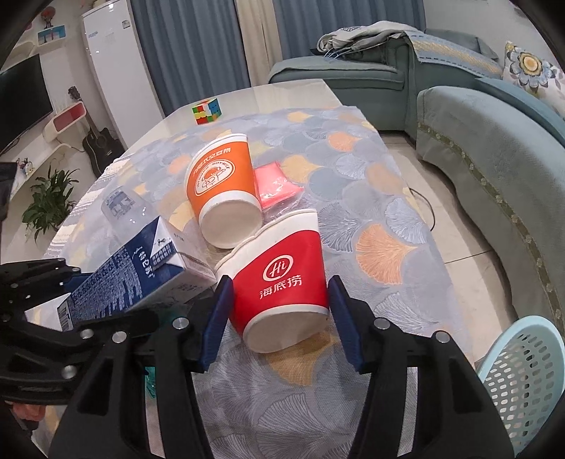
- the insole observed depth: No insole visible
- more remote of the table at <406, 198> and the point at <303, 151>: The point at <303, 151>
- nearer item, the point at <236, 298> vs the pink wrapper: The point at <236, 298>
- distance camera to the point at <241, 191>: 162 mm
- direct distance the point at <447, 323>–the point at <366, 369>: 99 mm
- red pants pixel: Not in frame
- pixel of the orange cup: <222, 177>
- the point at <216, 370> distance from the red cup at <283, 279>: 80 mm
